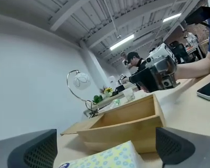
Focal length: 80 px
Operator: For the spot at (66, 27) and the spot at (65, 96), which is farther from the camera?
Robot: The spot at (66, 27).
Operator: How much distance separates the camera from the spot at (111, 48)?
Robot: Around 3.45m.
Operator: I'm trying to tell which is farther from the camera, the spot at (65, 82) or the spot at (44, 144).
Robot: The spot at (65, 82).
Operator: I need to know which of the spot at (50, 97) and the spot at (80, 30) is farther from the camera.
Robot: The spot at (80, 30).
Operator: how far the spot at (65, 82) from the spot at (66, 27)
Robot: Around 1.67m.
